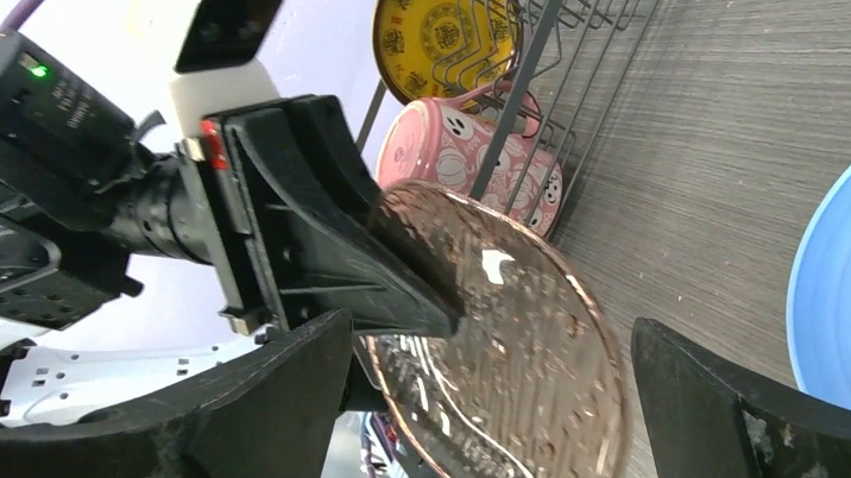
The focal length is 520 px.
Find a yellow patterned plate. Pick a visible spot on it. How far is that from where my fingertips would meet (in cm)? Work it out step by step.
Where the fingertips would meet: pixel (488, 325), depth ≈ 14.9 cm
Yellow patterned plate: pixel (448, 32), depth ≈ 49.5 cm
Forward = object depth − fingertip depth = 49.5 − 14.9 = 34.6 cm
Right of the fingertips ≈ -4.5 cm
Down from the fingertips ≈ -24.3 cm
Total distance = √(forward² + right² + down²) = √(34.6² + (-4.5)² + (-24.3)²) = 42.5 cm
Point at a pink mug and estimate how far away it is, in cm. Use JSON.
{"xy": [437, 139], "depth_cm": 34.4}
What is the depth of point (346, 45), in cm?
71.4
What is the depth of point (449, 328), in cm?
22.0
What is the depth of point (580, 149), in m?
0.431
